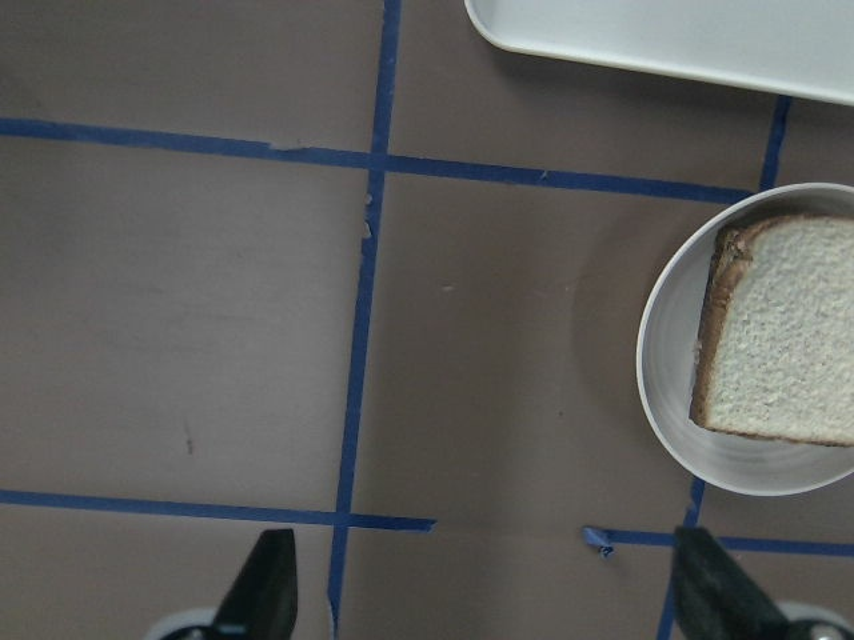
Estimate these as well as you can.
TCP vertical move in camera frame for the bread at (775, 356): up
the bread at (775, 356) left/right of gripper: right
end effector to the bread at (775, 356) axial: 22 cm
